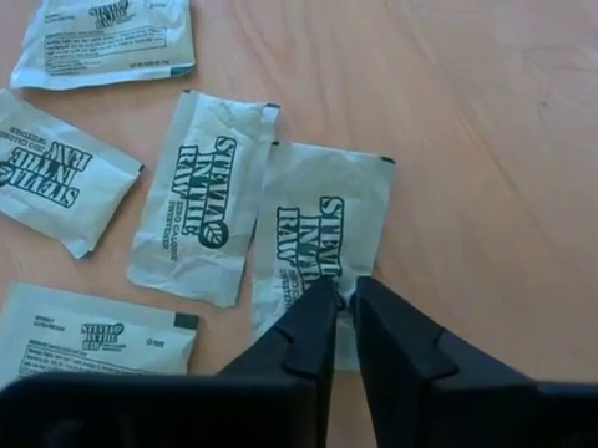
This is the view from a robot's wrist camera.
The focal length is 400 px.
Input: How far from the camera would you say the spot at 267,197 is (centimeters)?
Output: 11.3 cm
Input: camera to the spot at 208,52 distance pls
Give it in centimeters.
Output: 12.3 cm
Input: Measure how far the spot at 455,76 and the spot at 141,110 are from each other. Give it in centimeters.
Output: 9.3 cm
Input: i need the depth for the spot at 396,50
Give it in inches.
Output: 4.6 in
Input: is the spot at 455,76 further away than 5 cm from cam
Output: yes
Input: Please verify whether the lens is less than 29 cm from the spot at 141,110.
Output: yes
